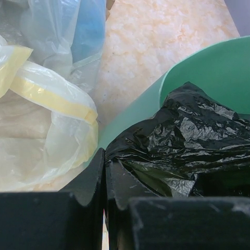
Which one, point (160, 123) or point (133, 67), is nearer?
point (160, 123)

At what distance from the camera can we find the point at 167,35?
565 millimetres

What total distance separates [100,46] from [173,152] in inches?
10.59

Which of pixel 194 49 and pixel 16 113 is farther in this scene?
pixel 194 49

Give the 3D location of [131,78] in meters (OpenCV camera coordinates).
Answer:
(0.012, -0.098, 0.483)

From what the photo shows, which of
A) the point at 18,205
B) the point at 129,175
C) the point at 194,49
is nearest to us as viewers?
the point at 18,205

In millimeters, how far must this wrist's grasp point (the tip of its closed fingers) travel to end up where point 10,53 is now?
161

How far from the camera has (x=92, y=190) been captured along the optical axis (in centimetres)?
7.9

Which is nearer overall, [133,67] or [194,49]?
[133,67]

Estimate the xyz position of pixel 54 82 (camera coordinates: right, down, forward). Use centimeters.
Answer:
(-9.1, -5.5, 28.3)

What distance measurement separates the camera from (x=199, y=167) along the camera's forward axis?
0.139 m

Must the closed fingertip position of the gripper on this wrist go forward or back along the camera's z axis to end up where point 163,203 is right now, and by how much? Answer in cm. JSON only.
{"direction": "back", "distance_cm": 11.5}

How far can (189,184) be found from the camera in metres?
0.135

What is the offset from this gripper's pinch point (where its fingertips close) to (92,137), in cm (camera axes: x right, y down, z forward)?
(-3.0, -0.3, 14.0)

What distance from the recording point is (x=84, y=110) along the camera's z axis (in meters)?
0.279

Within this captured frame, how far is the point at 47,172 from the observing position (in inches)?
11.18

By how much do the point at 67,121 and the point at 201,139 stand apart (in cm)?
21.8

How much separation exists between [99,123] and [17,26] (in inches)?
8.33

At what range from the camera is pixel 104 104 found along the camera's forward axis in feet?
1.439

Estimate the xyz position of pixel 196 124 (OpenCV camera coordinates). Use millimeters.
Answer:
(43, 0, 142)

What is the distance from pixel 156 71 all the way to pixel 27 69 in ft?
1.034

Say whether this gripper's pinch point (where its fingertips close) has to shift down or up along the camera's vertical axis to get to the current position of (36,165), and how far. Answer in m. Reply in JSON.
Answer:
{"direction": "down", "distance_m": 0.039}

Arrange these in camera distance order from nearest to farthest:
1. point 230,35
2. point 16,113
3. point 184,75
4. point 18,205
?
point 18,205 < point 184,75 < point 16,113 < point 230,35

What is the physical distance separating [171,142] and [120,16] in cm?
46.1

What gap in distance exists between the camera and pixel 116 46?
489mm

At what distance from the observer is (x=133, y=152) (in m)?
0.133

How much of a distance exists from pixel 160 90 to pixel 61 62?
0.189 metres
